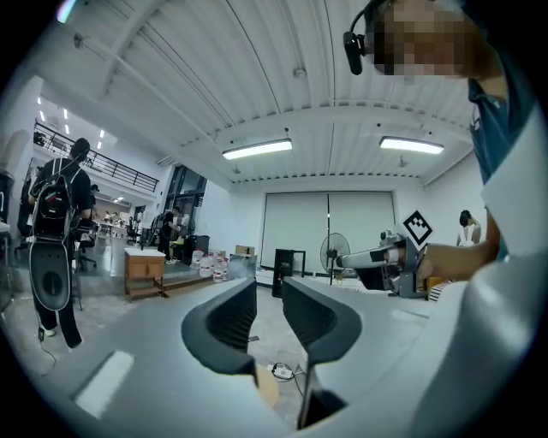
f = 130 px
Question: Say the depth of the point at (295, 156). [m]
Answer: Approximately 2.47 m.

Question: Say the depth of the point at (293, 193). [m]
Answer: Approximately 3.60 m.

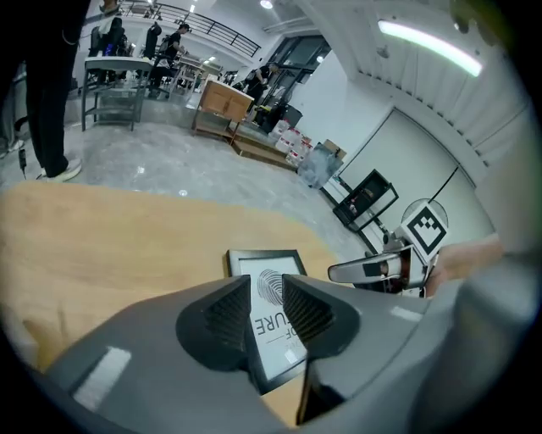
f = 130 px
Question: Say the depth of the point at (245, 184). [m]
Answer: Approximately 1.27 m.

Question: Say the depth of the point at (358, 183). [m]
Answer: Approximately 2.42 m.

